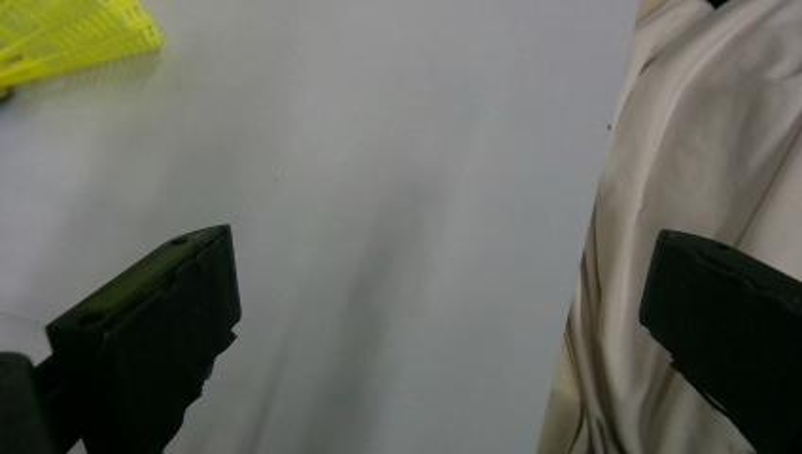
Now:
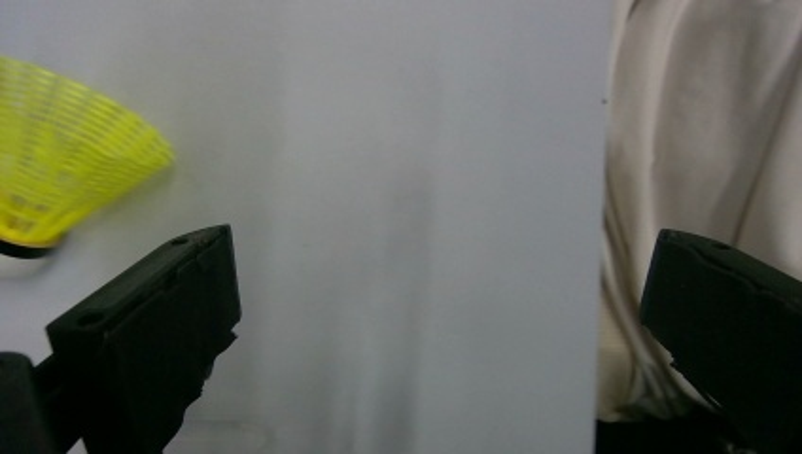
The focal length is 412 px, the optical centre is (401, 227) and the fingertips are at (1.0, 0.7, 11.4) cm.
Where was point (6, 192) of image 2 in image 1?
out of view
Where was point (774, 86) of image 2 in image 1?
[768, 156]
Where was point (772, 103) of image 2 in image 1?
[764, 171]
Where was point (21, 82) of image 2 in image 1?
out of view
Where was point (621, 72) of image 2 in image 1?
[626, 116]
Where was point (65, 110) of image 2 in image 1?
out of view
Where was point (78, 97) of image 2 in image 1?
out of view
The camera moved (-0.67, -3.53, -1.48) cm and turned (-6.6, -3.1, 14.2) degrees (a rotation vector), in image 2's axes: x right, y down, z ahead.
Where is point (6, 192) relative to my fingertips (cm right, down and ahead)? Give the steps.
Same point in image 1: out of view, so can't triangulate
Depth by eye ~ 15.1 cm
Right of the camera = (x - centre x) * depth / focal length = (6 - 401) * 15.1 / 412 = -14.5 cm
Down from the camera = (y - centre y) * depth / focal length = (192 - 227) * 15.1 / 412 = -1.3 cm
From the fingertips = (right, down, depth) - fingertips = (-14.5, -1.3, 15.1) - (1.0, 0.7, 11.4) = (-15.5, -2.0, 3.7) cm
If I closed now, would that point be between the fingertips? no
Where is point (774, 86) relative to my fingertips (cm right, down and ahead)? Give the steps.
Same point in image 1: (768, 156)
Lens distortion: small
Without the rotation = (768, 156) rotated by (6.6, 3.1, -14.2) degrees = (788, 1)
Parallax in y = 1 - 86 = -85 px
Pixels from centre = 1 - 227 = -226 px
Depth = (focal length * move down - pixels from centre * move ahead) / parallax = (412 * (-3.53) - (-226) * (-1.48)) / (-85) = (-1454.36 - 334.48) / (-85) = -1788.84 / (-85) = 21.0 cm
Right of the camera ~ 19.2 cm
Down from the camera ~ -7.2 cm
From the fingertips = (right, down, depth) - fingertips = (19.2, -7.2, 21.0) - (1.0, 0.7, 11.4) = (18.2, -7.9, 9.6) cm
If I closed now, would that point be between the fingertips? no
